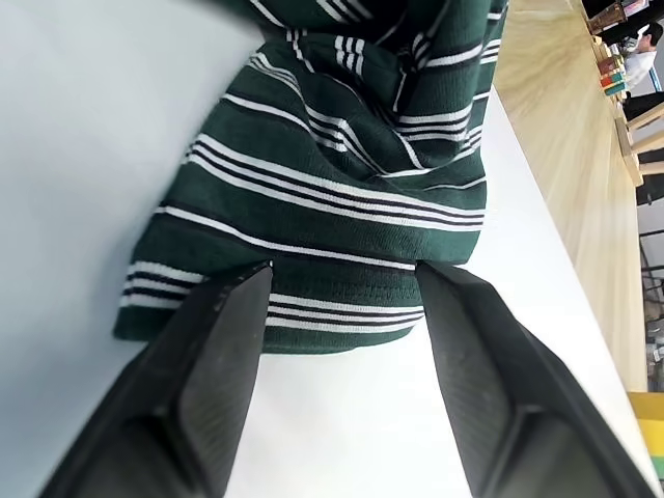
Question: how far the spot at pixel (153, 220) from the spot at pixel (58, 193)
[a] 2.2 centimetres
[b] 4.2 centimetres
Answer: a

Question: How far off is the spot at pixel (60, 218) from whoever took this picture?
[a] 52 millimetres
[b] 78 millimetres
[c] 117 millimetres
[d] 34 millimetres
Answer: b

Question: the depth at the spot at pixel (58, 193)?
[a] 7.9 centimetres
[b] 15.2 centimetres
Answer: a

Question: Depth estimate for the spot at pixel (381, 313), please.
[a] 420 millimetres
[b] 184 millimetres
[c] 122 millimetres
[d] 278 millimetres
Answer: c

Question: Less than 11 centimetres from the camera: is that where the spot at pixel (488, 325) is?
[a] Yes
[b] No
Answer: a

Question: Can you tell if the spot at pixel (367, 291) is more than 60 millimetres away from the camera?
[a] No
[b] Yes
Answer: b

